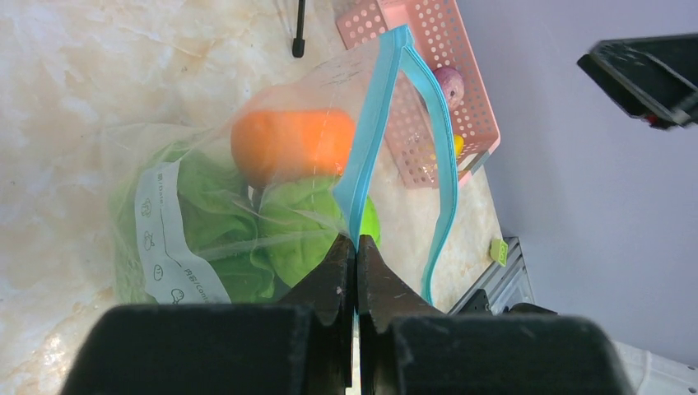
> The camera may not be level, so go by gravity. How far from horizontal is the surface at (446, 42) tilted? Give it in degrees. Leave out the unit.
87
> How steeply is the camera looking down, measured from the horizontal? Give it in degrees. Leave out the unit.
47
